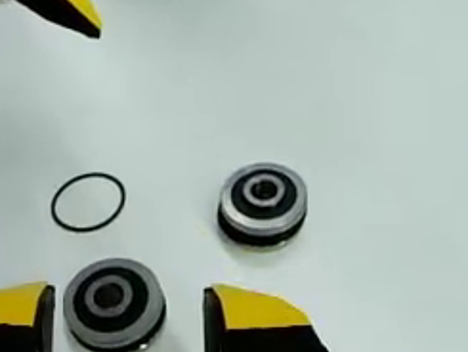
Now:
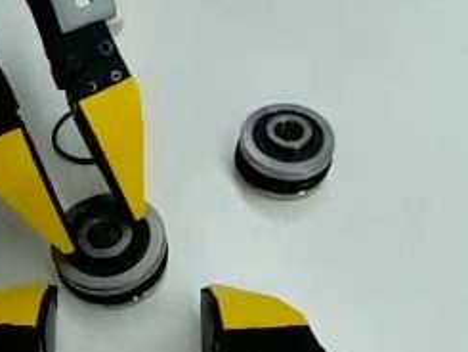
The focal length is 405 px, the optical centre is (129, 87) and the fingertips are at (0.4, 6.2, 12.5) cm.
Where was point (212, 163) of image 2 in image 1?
[198, 222]
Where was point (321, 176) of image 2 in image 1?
[298, 226]
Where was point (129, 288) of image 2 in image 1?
[132, 339]
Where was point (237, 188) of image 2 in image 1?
[221, 242]
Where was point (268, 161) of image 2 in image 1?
[247, 221]
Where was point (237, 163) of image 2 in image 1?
[220, 222]
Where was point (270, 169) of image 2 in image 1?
[249, 228]
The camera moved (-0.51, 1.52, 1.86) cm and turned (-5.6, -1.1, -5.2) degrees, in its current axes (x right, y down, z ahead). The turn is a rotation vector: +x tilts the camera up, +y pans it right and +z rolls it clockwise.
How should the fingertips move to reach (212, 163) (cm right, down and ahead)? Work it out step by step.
In image 1: (198, 222)
Lens distortion: too large to triangulate
Depth ~ 17.9 cm
Right of the camera ~ 3.8 cm
Down from the camera ~ 3.5 cm
Offset = (right, down, depth) - fingertips = (3.8, 3.5, 17.9) - (0.4, 6.2, 12.5) = (3.4, -2.7, 5.4) cm
If I closed now, would that point be between the fingertips? no
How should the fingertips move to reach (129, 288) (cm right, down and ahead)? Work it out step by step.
In image 1: (132, 339)
Lens distortion: too large to triangulate
Depth ~ 12.4 cm
Right of the camera ~ 0.0 cm
Down from the camera ~ 6.7 cm
Offset = (right, down, depth) - fingertips = (0.0, 6.7, 12.4) - (0.4, 6.2, 12.5) = (-0.4, 0.5, -0.1) cm
If I closed now, would that point be between the fingertips? yes
